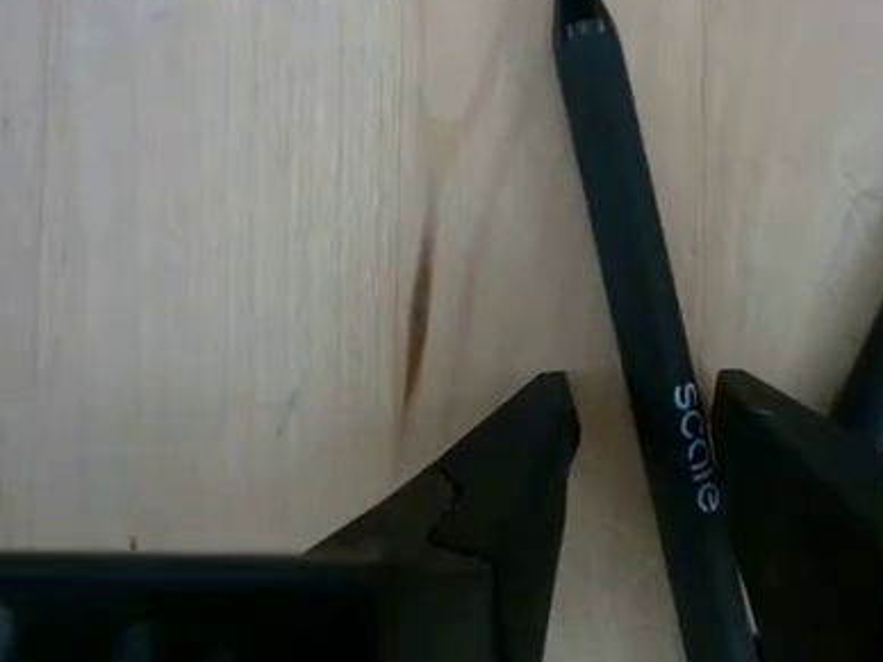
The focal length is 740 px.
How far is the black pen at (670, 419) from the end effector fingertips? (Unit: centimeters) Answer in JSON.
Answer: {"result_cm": 2.2}
